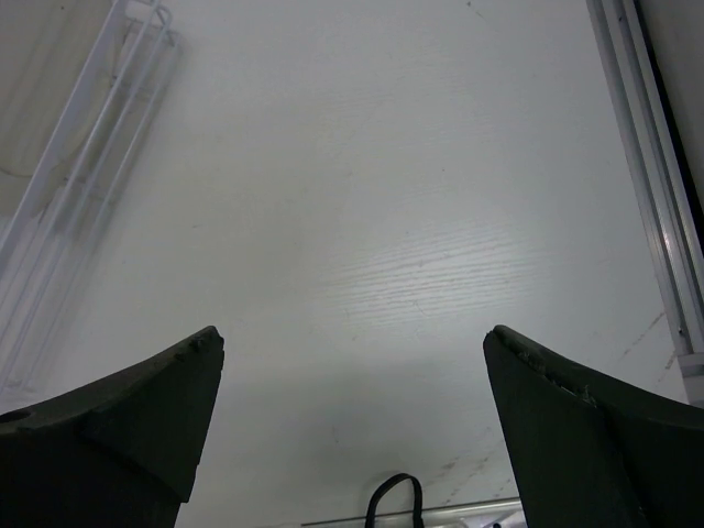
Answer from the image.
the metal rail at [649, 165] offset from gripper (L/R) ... 260 millimetres right.
